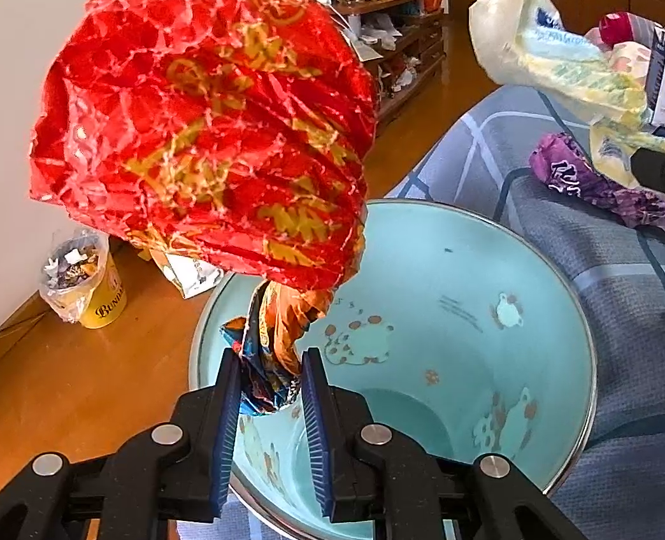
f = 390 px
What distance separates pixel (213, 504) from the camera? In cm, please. 6 cm.
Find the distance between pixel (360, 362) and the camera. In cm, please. 38 cm.
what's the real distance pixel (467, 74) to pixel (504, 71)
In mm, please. 2442 mm.
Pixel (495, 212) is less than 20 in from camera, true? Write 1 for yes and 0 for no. 1
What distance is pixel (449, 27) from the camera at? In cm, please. 313 cm.
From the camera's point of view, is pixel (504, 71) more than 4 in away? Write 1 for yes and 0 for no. 1
